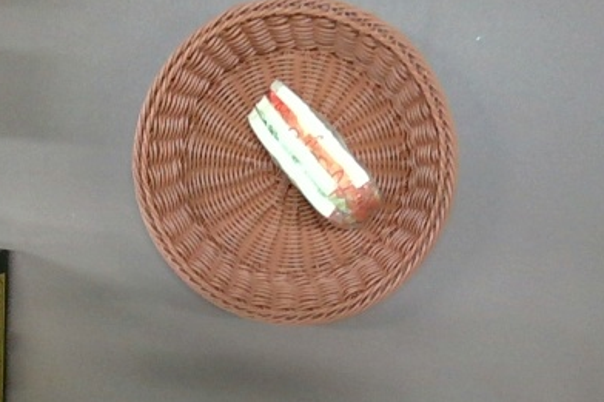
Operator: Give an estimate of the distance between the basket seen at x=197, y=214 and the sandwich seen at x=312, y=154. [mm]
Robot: 153 millimetres or so.
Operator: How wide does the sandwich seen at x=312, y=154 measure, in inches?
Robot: Probably around 2 inches.
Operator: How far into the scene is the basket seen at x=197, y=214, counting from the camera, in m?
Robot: 0.59 metres.
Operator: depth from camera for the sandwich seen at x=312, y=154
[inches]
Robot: About 19 inches.
